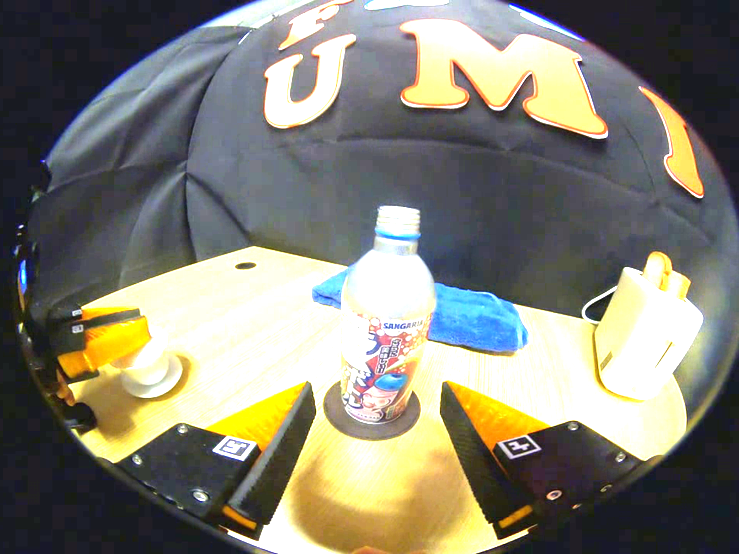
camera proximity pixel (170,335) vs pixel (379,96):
pixel (170,335)
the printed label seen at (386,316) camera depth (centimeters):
11
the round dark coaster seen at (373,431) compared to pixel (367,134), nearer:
round dark coaster seen at (373,431)
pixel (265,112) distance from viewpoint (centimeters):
40
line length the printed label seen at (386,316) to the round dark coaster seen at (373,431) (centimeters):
11
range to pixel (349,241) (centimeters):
45
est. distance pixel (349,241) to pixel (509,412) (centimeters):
41
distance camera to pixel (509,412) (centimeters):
9
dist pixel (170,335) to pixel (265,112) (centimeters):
53
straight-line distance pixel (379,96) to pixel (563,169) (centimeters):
30
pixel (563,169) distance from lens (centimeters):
22
